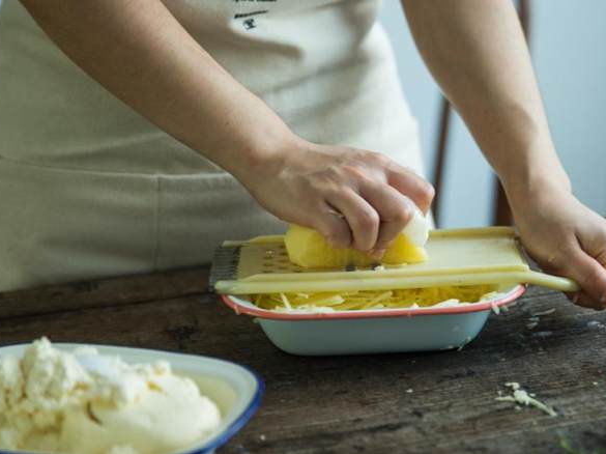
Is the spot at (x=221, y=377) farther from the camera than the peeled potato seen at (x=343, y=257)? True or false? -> false
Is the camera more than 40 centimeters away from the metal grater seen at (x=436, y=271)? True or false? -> true
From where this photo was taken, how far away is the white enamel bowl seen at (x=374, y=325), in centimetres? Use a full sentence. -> The distance from the camera to the white enamel bowl seen at (x=374, y=325) is 102.3 centimeters.
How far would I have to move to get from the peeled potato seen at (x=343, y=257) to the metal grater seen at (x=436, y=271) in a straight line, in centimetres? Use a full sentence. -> In the real scene, the peeled potato seen at (x=343, y=257) and the metal grater seen at (x=436, y=271) are separated by 7.3 centimeters, point to point.
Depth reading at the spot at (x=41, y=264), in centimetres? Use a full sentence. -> The camera's distance to the spot at (x=41, y=264) comes out to 125.1 centimeters.
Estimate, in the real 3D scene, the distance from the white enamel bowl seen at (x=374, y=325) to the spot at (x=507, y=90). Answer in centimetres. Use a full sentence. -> The vector from the white enamel bowl seen at (x=374, y=325) to the spot at (x=507, y=90) has a length of 28.4 centimeters.
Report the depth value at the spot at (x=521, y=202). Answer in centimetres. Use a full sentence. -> Judging by eye, the spot at (x=521, y=202) is 116.9 centimeters from the camera.
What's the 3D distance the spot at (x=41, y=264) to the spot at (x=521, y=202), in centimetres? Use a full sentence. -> Measured in 3D, the distance from the spot at (x=41, y=264) to the spot at (x=521, y=202) is 38.9 centimeters.
